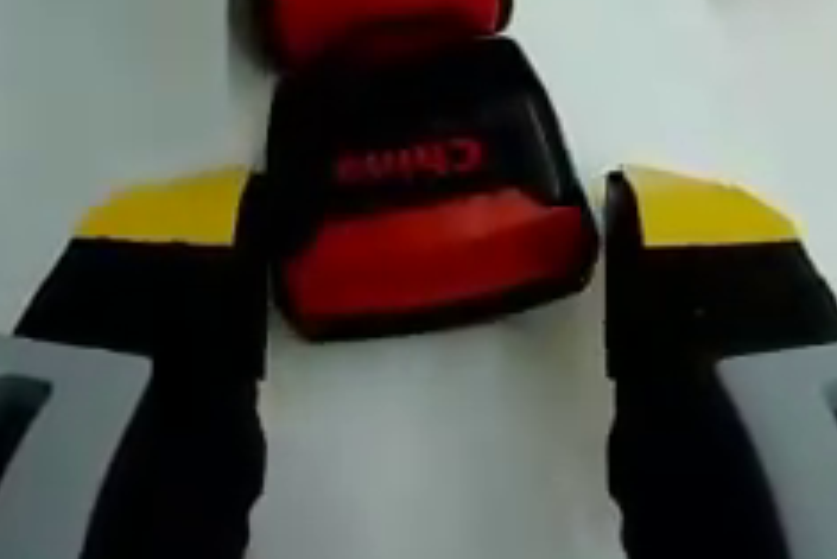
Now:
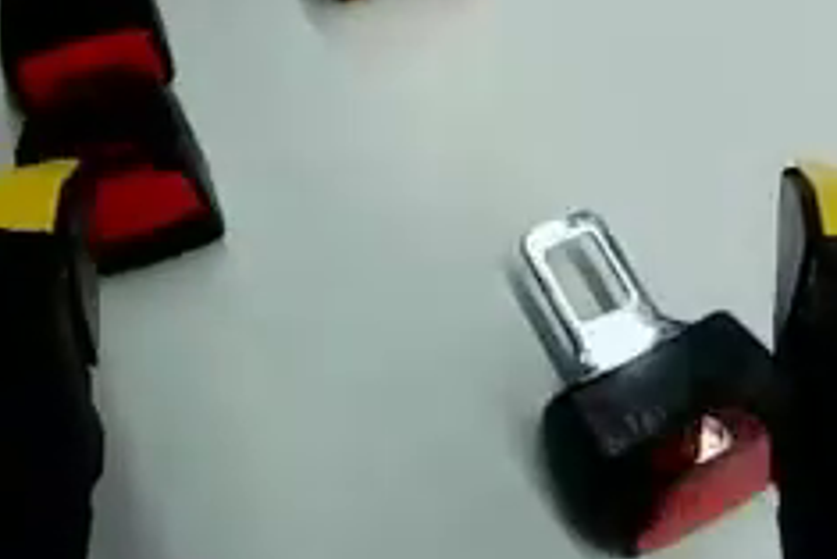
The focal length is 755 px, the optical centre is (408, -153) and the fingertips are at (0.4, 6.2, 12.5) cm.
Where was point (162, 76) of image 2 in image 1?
[495, 24]
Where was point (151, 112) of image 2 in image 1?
[504, 84]
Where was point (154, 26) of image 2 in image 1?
out of view
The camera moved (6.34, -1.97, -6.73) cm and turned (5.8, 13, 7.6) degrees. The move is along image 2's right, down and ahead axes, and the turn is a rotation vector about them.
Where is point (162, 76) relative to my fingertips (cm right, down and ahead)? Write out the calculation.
Match in image 1: (495, 24)
Lens distortion: too large to triangulate
Depth by eye ≈ 21.2 cm
Right of the camera ≈ -7.4 cm
Down from the camera ≈ 6.9 cm
Offset = (right, down, depth) − fingertips = (-7.4, 6.9, 21.2) − (0.4, 6.2, 12.5) = (-7.8, 0.7, 8.7) cm
Between the fingers? no
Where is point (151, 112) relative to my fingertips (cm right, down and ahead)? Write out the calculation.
Match in image 1: (504, 84)
Lens distortion: too large to triangulate
Depth by eye ≈ 18.6 cm
Right of the camera ≈ -6.9 cm
Down from the camera ≈ 7.1 cm
Offset = (right, down, depth) − fingertips = (-6.9, 7.1, 18.6) − (0.4, 6.2, 12.5) = (-7.3, 0.9, 6.1) cm
Between the fingers? no
